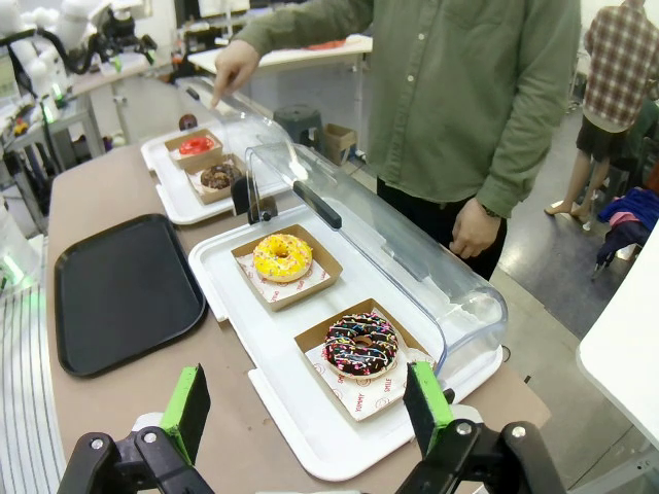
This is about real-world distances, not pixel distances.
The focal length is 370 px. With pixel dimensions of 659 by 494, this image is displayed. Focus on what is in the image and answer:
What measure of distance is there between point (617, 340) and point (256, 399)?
22.38 inches

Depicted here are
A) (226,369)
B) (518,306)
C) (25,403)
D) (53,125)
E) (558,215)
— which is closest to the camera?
(226,369)

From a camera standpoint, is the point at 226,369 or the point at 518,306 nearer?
the point at 226,369

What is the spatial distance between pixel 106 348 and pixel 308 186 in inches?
15.47

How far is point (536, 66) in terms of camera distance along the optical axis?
1.500 feet

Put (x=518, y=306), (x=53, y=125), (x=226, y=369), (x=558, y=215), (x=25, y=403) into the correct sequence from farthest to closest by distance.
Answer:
(x=558, y=215), (x=518, y=306), (x=53, y=125), (x=25, y=403), (x=226, y=369)

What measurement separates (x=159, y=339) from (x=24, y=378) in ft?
1.373

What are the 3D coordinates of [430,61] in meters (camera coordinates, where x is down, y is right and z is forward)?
(-0.318, 0.166, 0.544)

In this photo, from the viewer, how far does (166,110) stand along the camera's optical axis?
8.855ft

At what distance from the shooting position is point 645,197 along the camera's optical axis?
5.535 feet

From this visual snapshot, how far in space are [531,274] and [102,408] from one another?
183.0 cm

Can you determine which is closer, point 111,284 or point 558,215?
point 111,284

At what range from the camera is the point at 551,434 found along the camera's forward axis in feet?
3.594

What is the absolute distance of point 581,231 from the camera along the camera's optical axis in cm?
191.1

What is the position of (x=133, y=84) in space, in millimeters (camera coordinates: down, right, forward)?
(-1329, -1543, 2435)

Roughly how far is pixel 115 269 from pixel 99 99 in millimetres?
2609

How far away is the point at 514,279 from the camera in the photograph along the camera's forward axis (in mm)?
1660

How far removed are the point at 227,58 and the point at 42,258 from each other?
0.780 meters

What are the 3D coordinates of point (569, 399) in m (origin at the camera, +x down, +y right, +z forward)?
(0.577, 0.951, 1.186)

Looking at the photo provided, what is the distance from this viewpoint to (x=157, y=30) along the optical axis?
2968 mm

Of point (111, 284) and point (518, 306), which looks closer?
point (111, 284)

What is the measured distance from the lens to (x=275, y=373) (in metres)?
0.463

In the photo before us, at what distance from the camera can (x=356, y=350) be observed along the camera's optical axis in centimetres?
44.9
